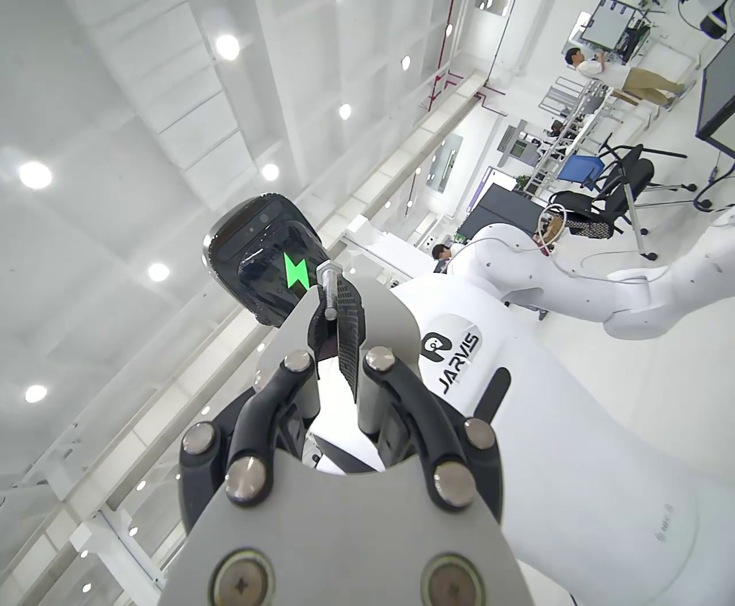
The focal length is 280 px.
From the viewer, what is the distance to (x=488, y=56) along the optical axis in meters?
4.349

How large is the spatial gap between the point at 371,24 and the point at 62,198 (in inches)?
146.20

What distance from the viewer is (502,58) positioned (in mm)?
4214

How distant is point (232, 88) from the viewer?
259.1 cm

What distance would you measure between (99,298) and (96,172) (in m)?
1.242

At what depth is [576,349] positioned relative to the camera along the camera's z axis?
2.094 meters

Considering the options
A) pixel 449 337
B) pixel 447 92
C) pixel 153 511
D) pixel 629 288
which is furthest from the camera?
pixel 447 92

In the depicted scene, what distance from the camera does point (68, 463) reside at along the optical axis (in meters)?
3.321

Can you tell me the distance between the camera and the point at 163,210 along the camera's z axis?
2750mm

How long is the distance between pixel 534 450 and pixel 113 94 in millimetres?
3146

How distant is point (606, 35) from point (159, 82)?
4.158m

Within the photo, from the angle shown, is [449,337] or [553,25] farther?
[553,25]

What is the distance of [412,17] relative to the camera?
3506 millimetres

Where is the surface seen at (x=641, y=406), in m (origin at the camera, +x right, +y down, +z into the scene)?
(1.561, 0.603, 1.343)

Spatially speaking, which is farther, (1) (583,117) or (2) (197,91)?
(1) (583,117)

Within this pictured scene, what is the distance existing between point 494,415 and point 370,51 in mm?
4442

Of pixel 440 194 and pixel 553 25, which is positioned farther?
pixel 440 194

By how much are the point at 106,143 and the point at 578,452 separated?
3.204m

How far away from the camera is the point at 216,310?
12.859 feet

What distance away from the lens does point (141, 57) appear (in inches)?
78.09

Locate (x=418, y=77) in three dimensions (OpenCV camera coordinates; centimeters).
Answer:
(108.7, -349.2, 428.8)

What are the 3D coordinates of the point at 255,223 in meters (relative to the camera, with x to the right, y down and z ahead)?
(-0.126, -0.092, 0.362)

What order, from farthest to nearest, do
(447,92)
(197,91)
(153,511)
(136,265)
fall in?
(447,92) > (153,511) > (136,265) > (197,91)
